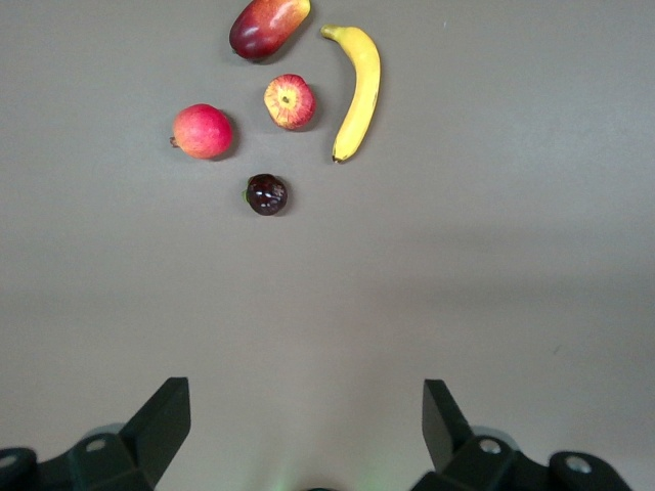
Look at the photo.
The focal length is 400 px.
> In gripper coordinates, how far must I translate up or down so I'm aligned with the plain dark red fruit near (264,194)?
Up 10.5cm.
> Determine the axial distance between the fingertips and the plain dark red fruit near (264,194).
Around 41.1cm.
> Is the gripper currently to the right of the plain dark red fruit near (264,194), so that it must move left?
Yes.
